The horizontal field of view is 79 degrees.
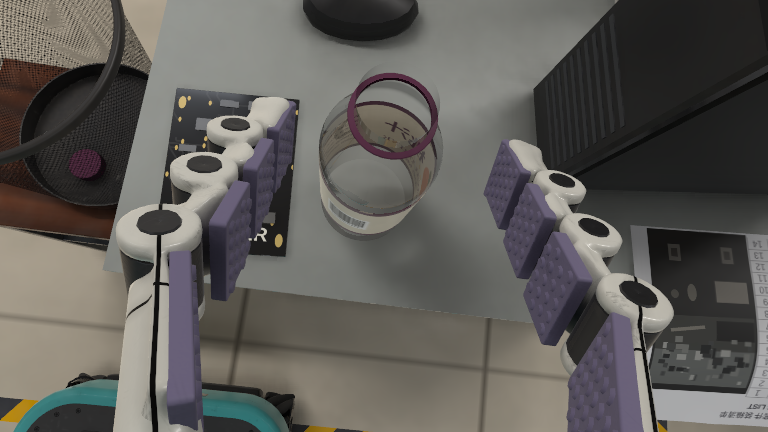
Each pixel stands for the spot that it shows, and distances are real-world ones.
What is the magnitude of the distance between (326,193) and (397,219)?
0.052 m

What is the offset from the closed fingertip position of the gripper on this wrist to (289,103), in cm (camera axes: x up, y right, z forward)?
(2.2, -3.4, 0.2)

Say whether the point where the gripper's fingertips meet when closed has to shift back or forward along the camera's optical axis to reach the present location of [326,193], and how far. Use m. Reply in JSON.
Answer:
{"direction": "forward", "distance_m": 0.151}

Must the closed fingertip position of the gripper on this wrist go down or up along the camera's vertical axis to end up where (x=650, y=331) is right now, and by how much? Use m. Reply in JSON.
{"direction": "down", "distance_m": 0.037}

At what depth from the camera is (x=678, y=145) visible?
1.014ft

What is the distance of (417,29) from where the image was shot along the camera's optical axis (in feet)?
1.454

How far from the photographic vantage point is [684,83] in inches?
9.91

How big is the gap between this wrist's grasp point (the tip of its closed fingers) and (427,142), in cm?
7.8

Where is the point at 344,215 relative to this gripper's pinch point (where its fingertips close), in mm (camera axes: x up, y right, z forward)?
(-14, -30, 160)

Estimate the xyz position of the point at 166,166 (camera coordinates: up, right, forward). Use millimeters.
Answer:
(41, -181, 388)

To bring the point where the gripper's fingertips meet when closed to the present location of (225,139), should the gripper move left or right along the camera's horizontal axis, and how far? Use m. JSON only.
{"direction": "left", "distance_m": 0.045}

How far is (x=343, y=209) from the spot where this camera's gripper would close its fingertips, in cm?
14.8

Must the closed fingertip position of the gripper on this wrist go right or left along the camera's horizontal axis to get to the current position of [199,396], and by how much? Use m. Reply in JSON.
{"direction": "left", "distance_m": 0.029}

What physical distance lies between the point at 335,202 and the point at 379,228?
51 mm

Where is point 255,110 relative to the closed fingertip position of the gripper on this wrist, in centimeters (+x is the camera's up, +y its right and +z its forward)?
(1.8, -4.3, -0.7)

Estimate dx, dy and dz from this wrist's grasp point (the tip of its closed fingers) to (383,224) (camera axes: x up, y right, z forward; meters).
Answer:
(-0.020, -0.004, 0.167)

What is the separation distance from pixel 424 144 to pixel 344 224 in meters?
0.133

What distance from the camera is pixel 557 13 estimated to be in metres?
0.465

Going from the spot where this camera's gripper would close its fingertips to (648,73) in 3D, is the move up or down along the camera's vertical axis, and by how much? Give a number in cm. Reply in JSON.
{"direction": "up", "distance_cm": 7.1}

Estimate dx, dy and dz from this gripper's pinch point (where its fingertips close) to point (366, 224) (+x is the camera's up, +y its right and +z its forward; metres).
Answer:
(-0.020, -0.015, 0.164)
